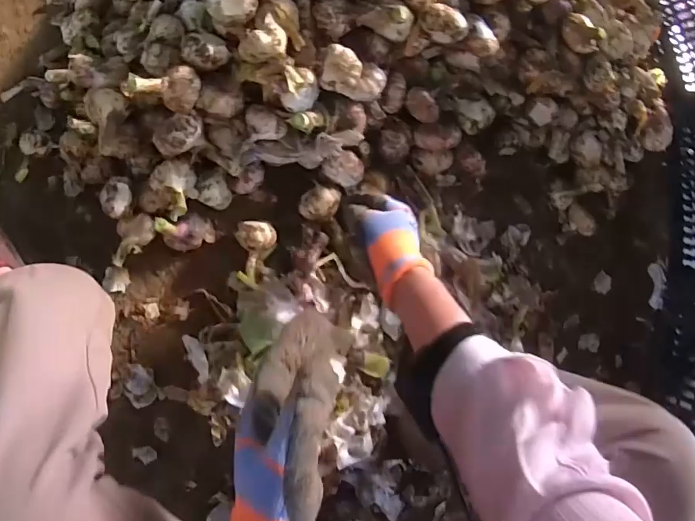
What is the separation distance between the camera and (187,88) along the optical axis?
443 mm

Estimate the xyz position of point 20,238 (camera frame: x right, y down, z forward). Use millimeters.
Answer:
(-429, -43, 530)

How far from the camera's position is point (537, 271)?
71.9 centimetres

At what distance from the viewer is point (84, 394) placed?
355mm

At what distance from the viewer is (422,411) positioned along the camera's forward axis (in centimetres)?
40.1

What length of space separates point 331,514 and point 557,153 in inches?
25.21

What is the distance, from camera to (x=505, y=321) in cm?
68.4

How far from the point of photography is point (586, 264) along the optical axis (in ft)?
2.38

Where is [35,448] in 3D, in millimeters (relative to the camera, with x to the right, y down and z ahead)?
(-205, 123, 250)

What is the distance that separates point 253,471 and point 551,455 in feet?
0.63

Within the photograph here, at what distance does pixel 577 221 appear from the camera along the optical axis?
2.258 ft

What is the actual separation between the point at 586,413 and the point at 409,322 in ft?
0.57

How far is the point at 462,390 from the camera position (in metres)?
0.35

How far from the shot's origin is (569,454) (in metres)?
0.28

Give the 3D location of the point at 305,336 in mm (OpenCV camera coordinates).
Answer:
(-25, 46, 288)
